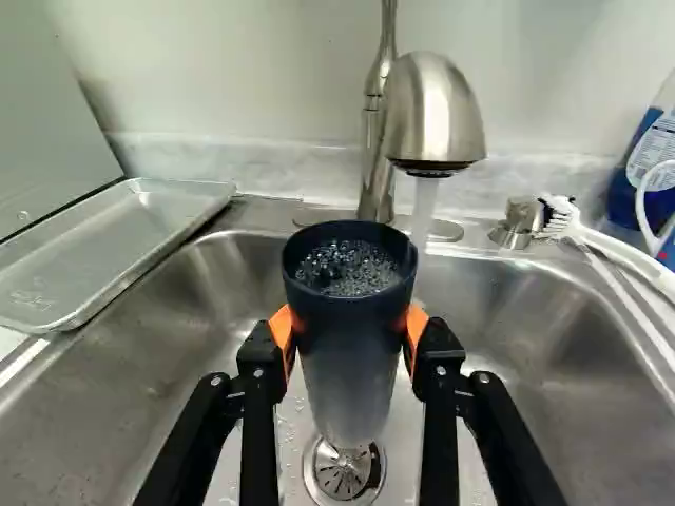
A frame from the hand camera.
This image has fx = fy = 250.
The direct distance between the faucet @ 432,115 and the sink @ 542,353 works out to 38 centimeters.
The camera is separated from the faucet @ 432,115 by 12 centimeters.
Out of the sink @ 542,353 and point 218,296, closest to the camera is the sink @ 542,353.
